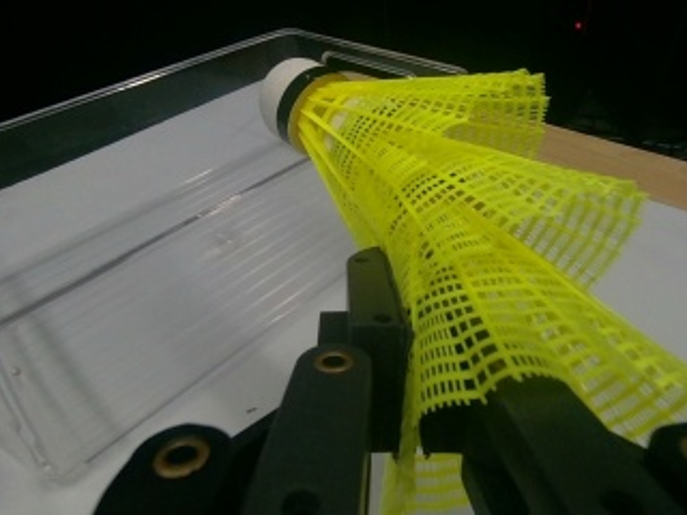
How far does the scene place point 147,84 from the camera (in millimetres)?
282

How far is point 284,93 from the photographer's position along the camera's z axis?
154 mm

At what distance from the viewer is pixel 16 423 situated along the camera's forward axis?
0.198 m

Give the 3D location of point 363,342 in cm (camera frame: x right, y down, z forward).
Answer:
(0.3, 1.4, 7.7)

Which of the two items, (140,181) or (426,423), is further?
(140,181)

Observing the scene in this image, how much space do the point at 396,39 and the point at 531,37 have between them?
0.420 m

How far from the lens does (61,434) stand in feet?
0.630

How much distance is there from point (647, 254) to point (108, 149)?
39.0cm

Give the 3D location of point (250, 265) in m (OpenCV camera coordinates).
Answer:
(-0.052, 0.004, 0.261)

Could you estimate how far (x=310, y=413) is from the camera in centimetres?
6.0

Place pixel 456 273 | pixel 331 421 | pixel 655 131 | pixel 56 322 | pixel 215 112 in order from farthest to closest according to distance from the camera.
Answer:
1. pixel 655 131
2. pixel 215 112
3. pixel 56 322
4. pixel 456 273
5. pixel 331 421

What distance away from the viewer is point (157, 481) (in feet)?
0.172

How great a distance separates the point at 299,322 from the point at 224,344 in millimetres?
36

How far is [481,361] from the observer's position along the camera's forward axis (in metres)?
0.069

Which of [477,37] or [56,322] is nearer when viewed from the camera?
[56,322]

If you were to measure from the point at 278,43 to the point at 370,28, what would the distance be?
3.320 feet

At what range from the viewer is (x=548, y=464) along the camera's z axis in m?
0.052

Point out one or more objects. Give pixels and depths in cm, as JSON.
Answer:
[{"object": "tray", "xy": [114, 280], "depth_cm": 26.2}, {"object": "yellow shuttlecock", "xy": [481, 226], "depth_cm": 8.8}]
